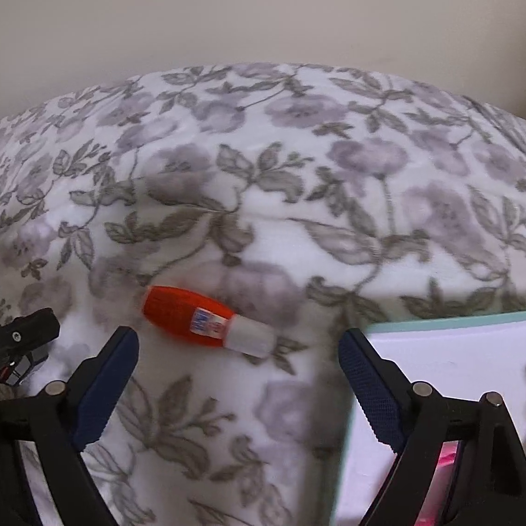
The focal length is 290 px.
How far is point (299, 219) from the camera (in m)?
0.185
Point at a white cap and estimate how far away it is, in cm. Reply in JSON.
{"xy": [250, 337], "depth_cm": 14.2}
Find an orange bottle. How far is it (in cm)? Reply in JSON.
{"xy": [190, 316], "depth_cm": 14.8}
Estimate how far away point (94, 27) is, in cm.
28.3
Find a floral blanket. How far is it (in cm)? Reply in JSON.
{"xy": [324, 201], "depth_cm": 18.8}
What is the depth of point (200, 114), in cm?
25.9
